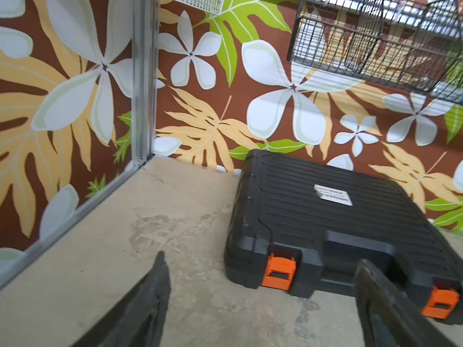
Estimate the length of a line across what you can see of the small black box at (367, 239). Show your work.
True span ≈ 35.0 cm
Edges: (231, 214), (457, 256)
Apparent span = √((457 - 231)² + (256 - 214)²) = 230 px
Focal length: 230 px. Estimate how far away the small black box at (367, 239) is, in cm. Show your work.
Distance from the camera = focal length × true span / apparent span = 230 × 35.0 / 230 = 35.0 cm
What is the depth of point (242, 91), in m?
0.514
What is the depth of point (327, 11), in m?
0.429
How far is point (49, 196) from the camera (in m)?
0.351
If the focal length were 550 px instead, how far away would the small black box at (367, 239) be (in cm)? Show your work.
Distance from the camera = focal length × true span / apparent span = 550 × 35.0 / 230 = 83.7 cm
